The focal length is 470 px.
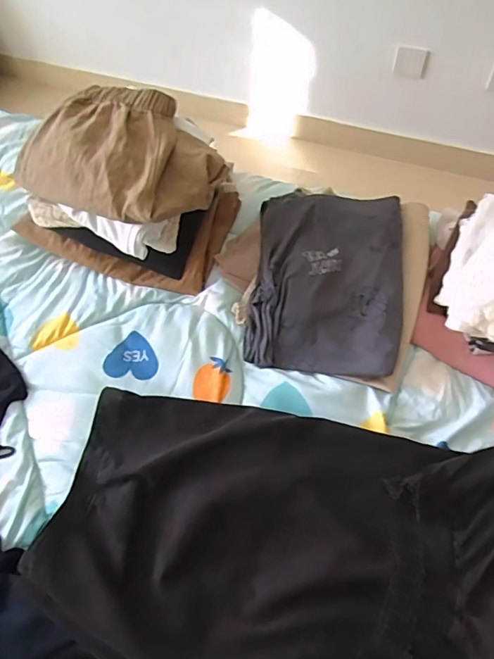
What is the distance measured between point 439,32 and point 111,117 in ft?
3.07

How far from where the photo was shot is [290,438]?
67.1 cm

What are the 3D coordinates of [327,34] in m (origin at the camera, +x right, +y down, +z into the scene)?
(0.247, -0.906, 1.457)

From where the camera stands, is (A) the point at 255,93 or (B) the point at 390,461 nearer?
(B) the point at 390,461

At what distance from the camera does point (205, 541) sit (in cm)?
63.3

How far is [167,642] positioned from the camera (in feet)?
1.86

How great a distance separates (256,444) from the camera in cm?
66.9

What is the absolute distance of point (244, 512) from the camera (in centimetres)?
64.3

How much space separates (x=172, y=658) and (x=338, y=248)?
0.60m

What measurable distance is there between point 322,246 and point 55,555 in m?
0.59

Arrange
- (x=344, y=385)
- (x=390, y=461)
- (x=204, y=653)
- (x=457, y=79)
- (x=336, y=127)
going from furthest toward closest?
(x=336, y=127), (x=457, y=79), (x=344, y=385), (x=390, y=461), (x=204, y=653)

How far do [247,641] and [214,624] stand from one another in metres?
0.04

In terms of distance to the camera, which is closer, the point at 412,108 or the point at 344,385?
the point at 344,385

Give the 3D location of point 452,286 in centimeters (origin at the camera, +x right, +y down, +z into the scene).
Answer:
(30.9, -6.4, 71.6)

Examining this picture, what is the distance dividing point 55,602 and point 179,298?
483mm

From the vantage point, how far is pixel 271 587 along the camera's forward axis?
0.61 metres

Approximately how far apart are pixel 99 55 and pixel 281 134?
70.1 cm

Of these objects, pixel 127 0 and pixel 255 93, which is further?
pixel 255 93

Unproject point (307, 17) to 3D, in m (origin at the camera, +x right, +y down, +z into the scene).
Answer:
(0.179, -0.928, 1.416)

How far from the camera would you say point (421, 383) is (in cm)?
72.6

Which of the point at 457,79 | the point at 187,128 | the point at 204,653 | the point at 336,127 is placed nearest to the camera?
the point at 204,653

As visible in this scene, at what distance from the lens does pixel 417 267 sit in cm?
77.4

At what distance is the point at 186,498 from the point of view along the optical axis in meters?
0.65
